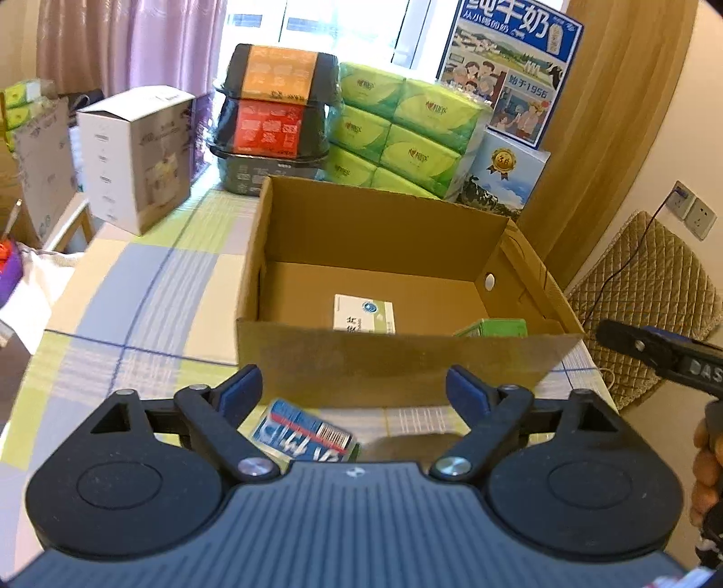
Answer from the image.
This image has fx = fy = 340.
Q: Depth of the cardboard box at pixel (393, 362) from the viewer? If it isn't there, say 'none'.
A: 10.2 inches
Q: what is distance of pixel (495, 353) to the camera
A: 10.9 inches
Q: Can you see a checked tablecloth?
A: yes
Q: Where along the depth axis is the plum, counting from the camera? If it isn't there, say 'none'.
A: none
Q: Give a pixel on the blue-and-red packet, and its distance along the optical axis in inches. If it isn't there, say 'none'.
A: (302, 434), 10.4 inches
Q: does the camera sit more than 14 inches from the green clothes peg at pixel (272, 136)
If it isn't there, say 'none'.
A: none
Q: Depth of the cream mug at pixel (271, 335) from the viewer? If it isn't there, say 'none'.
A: none
